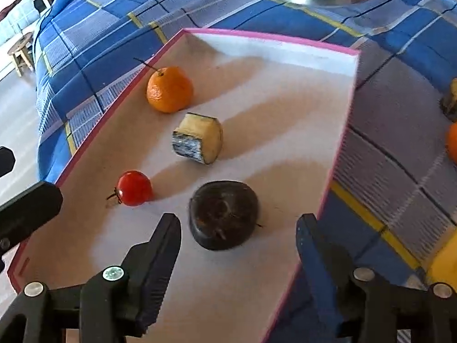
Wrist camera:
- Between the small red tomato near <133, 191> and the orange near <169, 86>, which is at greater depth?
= orange
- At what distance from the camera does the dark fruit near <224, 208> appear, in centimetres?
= 16.1
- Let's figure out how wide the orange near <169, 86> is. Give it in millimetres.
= 40
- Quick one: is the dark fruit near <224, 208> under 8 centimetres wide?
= yes
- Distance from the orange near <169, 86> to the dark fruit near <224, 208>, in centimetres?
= 12.0
